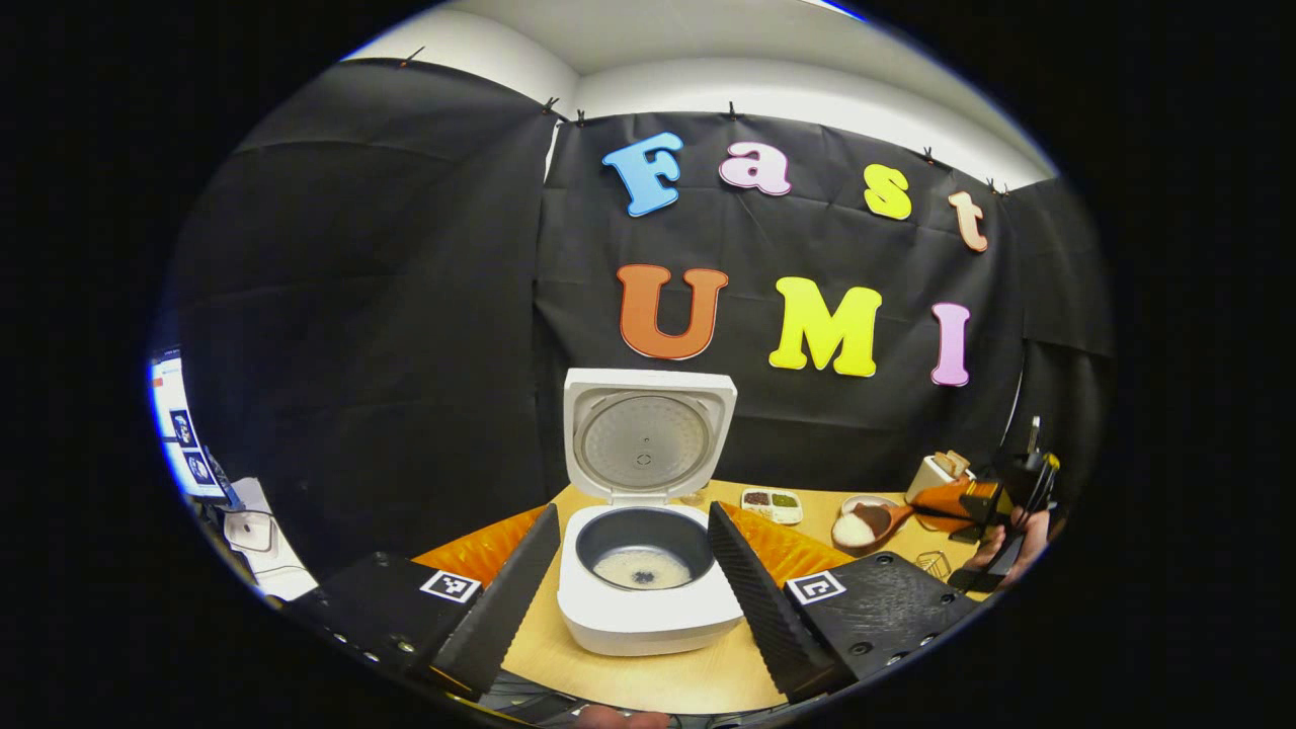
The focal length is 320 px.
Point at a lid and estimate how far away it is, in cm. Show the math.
Position in the image: (645, 416)
Edges: (564, 435), (724, 439)
Size in the image = √((724 − 564)² + (439 − 435)²) = 160 px
Real size ≈ 22.2 cm
Depth = focal length × real size / size in the image = 320 × 22.2 / 160 = 44.4 cm
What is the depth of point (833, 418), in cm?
80.1
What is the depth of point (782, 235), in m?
0.79
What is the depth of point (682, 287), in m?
0.88
